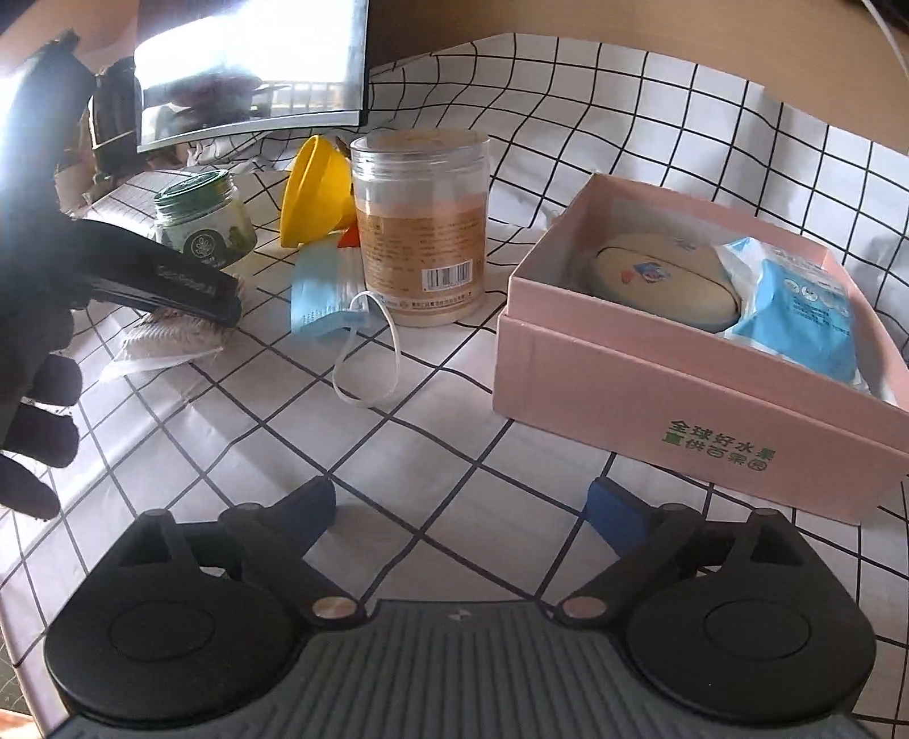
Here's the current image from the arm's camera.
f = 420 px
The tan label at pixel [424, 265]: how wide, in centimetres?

~6.4 centimetres

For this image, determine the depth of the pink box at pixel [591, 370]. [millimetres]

~138 millimetres

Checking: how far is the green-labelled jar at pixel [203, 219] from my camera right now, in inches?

~9.3 inches

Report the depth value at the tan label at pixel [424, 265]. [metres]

~0.202 metres

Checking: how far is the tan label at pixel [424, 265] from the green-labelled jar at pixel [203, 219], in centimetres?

~17.4 centimetres

